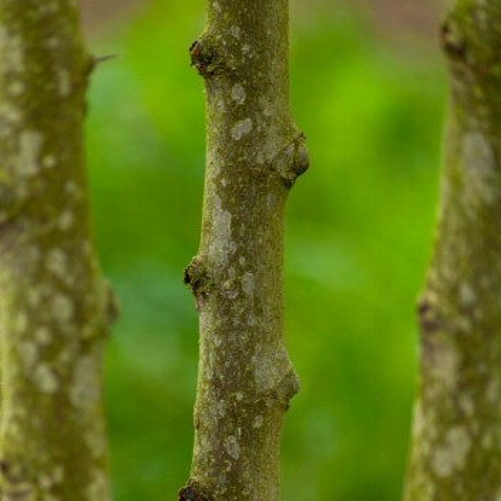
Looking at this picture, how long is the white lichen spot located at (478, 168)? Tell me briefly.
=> At full length, the white lichen spot located at (478, 168) measures close to 0.8 in.
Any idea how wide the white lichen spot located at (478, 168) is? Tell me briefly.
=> Width-wise, the white lichen spot located at (478, 168) comes in at 0.4 in.
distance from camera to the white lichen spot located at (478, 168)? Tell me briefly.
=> The white lichen spot located at (478, 168) has a depth from the camera of 22.5 in.
